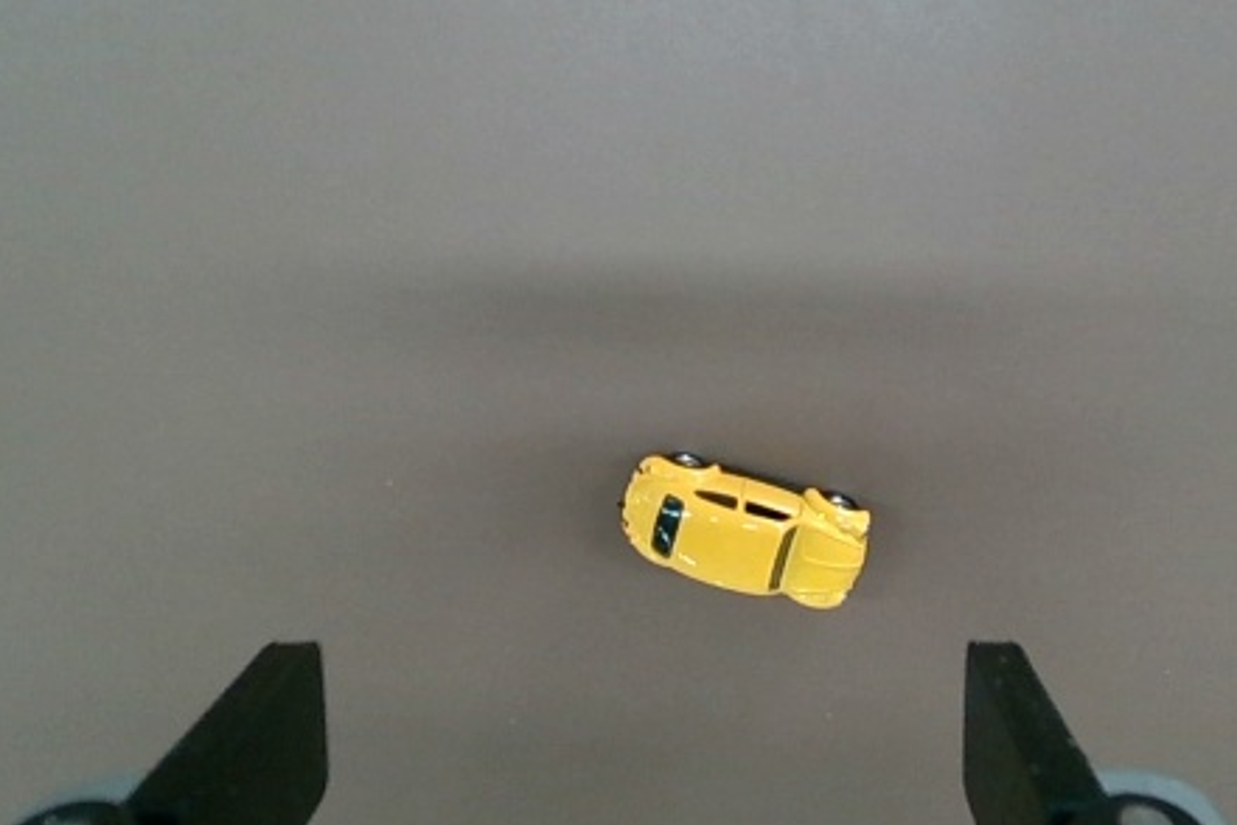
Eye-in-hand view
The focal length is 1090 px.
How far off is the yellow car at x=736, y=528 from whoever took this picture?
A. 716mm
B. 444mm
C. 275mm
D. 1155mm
B
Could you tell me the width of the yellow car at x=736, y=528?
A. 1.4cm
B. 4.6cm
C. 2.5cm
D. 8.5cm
B
